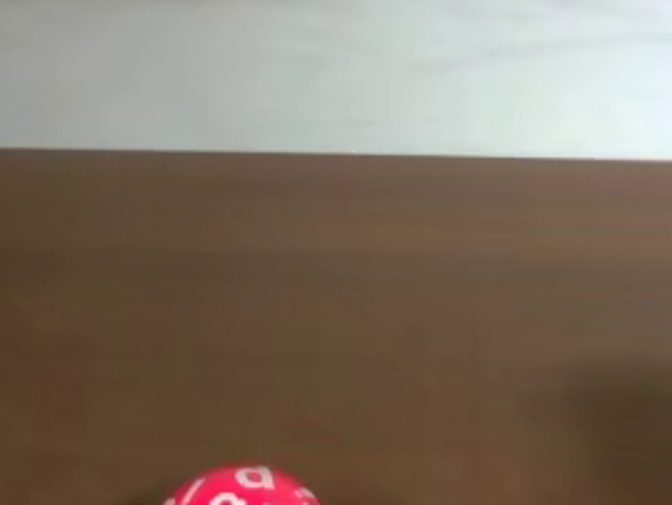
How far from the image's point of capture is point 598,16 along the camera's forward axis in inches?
22.35

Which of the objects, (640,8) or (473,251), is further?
(640,8)

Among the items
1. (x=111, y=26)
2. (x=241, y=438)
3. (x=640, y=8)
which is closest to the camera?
(x=241, y=438)

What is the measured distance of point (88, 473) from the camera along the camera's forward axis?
340 millimetres

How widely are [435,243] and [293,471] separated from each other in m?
0.208

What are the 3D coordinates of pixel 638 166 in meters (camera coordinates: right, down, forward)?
(0.225, -0.064, 0.599)

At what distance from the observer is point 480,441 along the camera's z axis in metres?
0.350

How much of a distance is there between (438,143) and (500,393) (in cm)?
28.5

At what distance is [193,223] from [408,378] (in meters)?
0.209

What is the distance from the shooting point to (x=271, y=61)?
60.6 cm

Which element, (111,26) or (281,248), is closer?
(281,248)

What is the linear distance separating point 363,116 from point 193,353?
27.4cm

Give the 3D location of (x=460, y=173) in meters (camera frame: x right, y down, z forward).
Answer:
(0.091, -0.057, 0.593)

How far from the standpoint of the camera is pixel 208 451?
35.0 cm

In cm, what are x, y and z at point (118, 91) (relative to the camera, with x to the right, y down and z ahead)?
(-16.5, -12.2, 62.8)

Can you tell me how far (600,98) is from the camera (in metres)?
0.593

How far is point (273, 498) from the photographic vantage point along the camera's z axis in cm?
24.6

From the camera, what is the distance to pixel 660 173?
58.9 centimetres

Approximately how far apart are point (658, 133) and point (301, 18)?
27.6 centimetres

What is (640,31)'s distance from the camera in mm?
569

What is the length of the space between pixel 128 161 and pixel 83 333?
231 millimetres

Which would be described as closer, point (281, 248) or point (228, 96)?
point (281, 248)

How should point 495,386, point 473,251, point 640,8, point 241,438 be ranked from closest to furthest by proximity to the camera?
point 241,438, point 495,386, point 473,251, point 640,8
